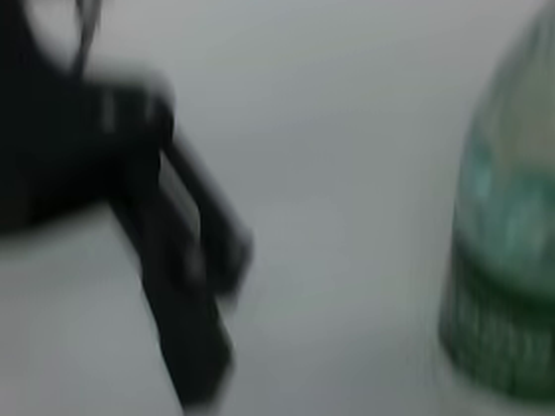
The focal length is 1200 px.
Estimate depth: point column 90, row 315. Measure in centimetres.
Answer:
39.6 centimetres, roughly.
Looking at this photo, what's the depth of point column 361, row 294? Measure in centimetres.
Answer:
I'd estimate 40.3 centimetres.
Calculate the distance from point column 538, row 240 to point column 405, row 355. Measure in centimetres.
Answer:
About 9.1 centimetres apart.
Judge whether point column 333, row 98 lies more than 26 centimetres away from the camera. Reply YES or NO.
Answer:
YES
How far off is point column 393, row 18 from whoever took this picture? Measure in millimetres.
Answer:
Roughly 518 millimetres from the viewpoint.
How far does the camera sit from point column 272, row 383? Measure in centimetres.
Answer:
37.6 centimetres or so.
